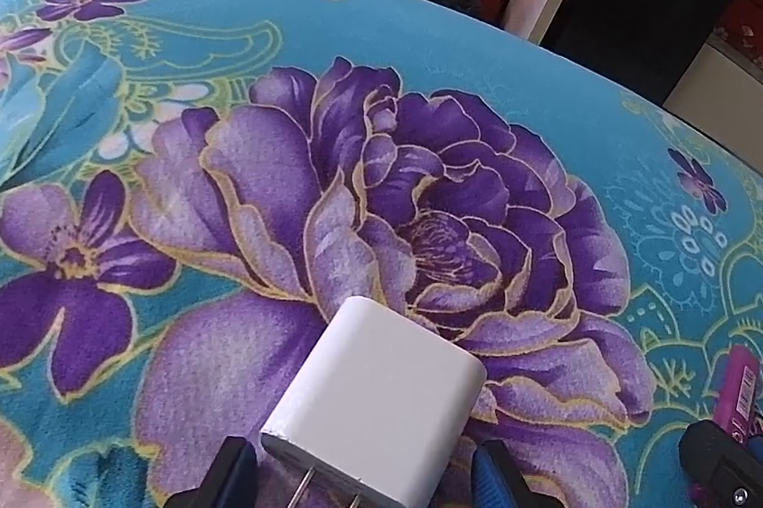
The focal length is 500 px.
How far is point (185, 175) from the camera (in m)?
0.158
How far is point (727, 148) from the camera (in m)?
1.044
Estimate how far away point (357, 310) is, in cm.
12.5
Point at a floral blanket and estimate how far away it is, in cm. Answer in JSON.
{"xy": [74, 239], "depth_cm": 13.3}
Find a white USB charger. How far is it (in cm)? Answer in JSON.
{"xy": [375, 410], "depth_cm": 11.3}
